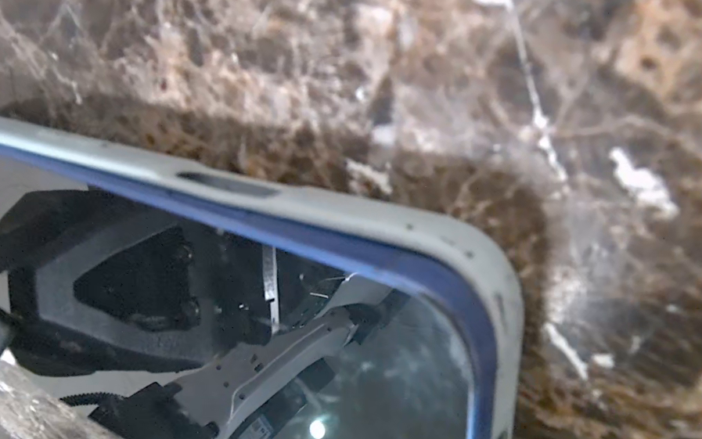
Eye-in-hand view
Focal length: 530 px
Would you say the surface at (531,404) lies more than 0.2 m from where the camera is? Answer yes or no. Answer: No.
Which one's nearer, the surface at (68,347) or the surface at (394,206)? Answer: The surface at (394,206).
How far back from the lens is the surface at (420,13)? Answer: Roughly 0.07 m.
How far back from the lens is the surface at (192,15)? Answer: Roughly 0.10 m.
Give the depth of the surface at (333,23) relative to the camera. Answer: Roughly 0.08 m.
